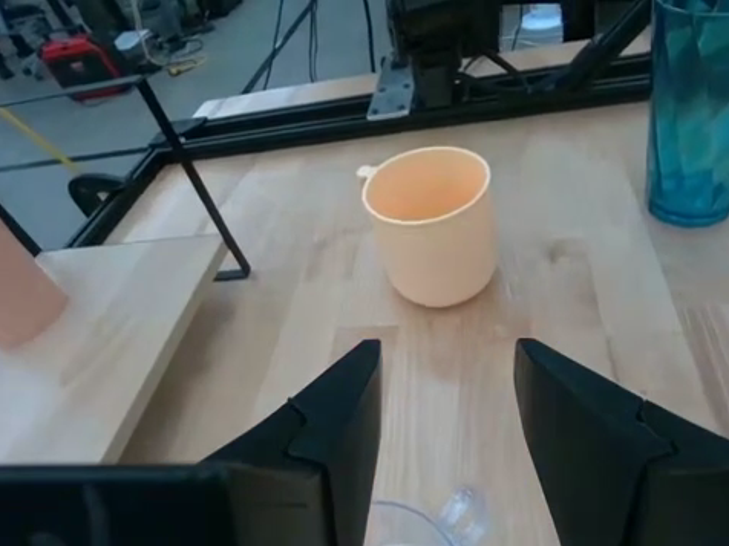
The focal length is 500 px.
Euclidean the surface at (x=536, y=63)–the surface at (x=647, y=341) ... 426 mm
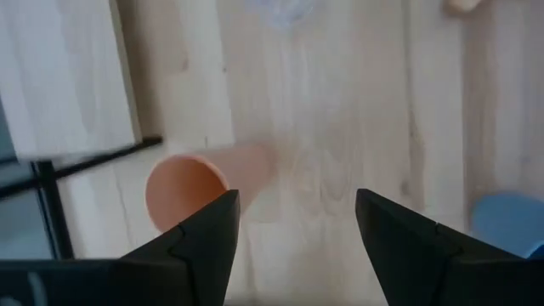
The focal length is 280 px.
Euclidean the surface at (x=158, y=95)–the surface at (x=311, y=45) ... 193 mm
